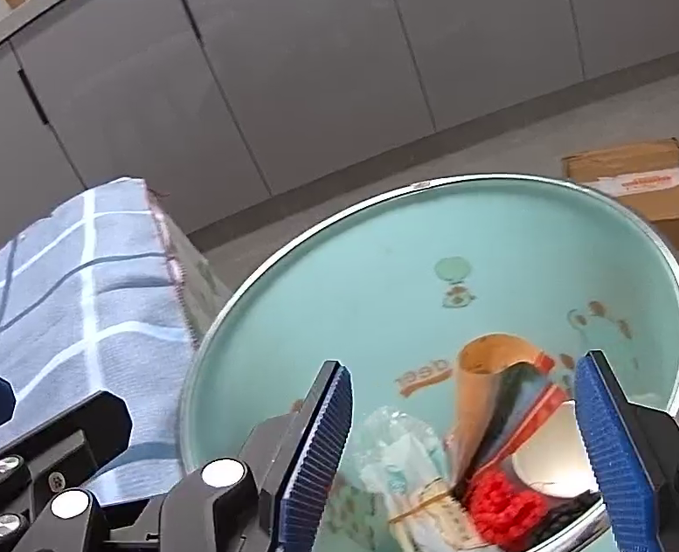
Which is nearer to the camera, would you say: the crumpled plastic bag @ (404, 465) or pixel (393, 104)?
[A] pixel (393, 104)
[B] the crumpled plastic bag @ (404, 465)
Answer:
B
Which one is closer up, the mint green basin @ (377, 272) or the cardboard box @ (657, 194)?
[A] the mint green basin
[B] the cardboard box
Answer:
A
Which has the larger depth value, pixel (618, 108) or pixel (674, 515)?
[A] pixel (618, 108)
[B] pixel (674, 515)
Answer:
A
Would you say pixel (93, 155) sits under 0.8 m away from the camera?
[A] Yes
[B] No
Answer:
B
What's the camera's distance to pixel (430, 127)?
[A] 1.234 m
[B] 0.316 m
[C] 0.784 m
[D] 0.498 m
Answer:
A
Tell me how far into the scene pixel (129, 93) sits, measured from the camera.
[A] 2.134 m
[B] 1.112 m
[C] 0.579 m
Answer:
B
Guess how far pixel (336, 536) is from the lens.
[A] 0.426 m
[B] 0.264 m
Answer:
B
